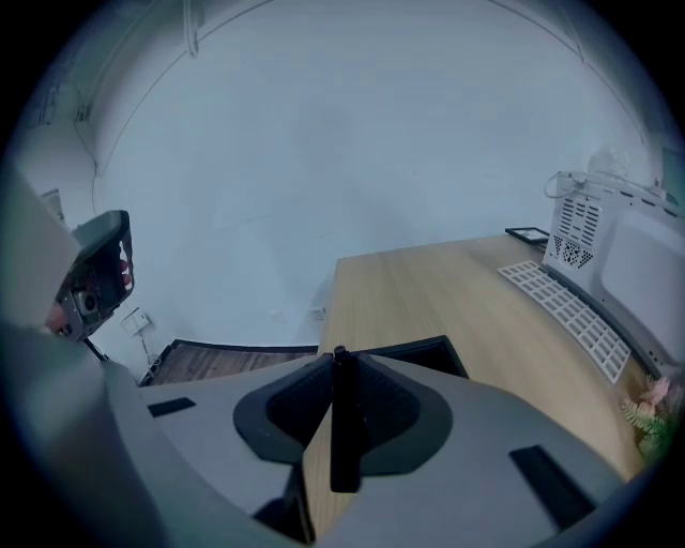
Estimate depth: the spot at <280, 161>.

56.7 cm.

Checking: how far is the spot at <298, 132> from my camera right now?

50.7 cm.

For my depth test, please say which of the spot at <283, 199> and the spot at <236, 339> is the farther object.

The spot at <236, 339>.

